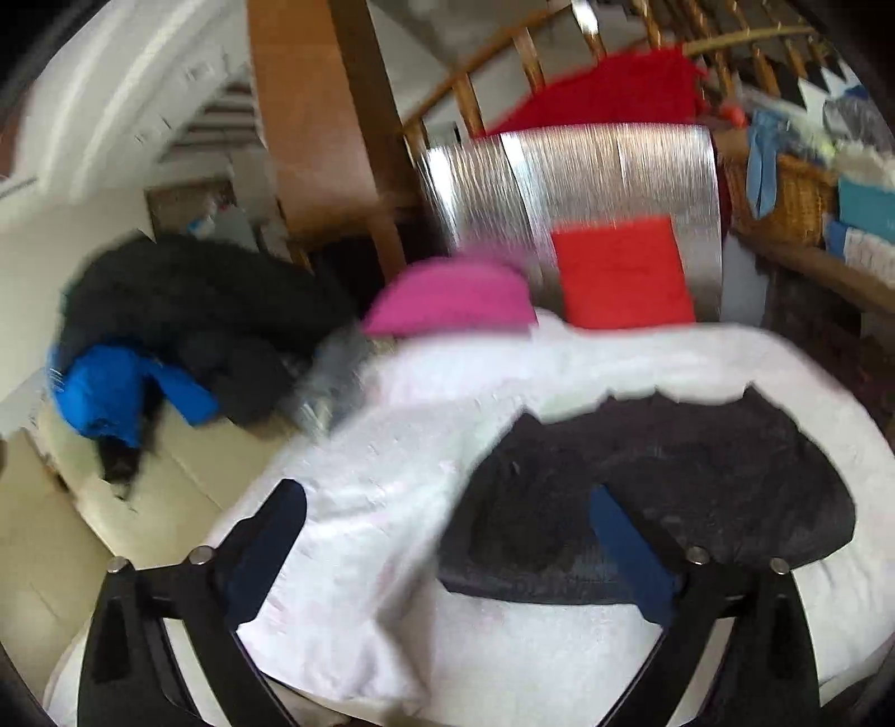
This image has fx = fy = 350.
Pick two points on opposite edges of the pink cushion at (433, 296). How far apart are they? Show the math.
Real span ≈ 36.8 cm
Endpoints: (376, 299), (528, 292)
Span in the image = √((528 − 376)² + (299 − 292)²) = 152 px
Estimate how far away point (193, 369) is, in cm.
52.4
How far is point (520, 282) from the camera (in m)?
0.881
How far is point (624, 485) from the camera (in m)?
0.316
